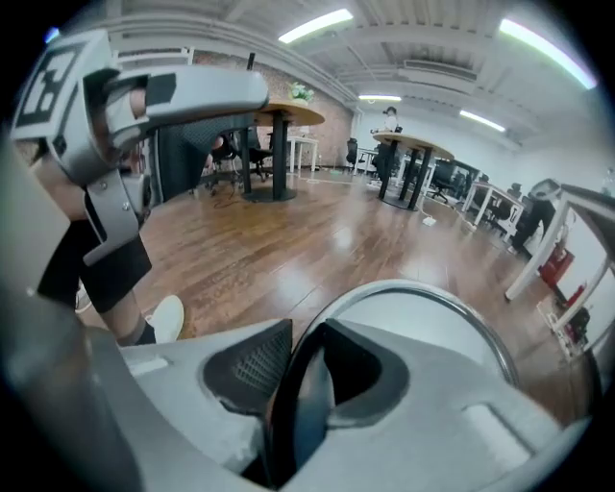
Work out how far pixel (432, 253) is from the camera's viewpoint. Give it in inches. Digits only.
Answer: 30.3
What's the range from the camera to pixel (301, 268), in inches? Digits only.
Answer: 22.8
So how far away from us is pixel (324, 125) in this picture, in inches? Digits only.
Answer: 141.9
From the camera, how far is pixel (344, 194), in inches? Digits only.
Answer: 65.8
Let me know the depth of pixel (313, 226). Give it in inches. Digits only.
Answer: 35.2
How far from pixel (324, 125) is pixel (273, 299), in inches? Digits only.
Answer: 197.2
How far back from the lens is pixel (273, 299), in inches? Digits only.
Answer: 17.7
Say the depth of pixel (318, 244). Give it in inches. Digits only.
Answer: 28.8
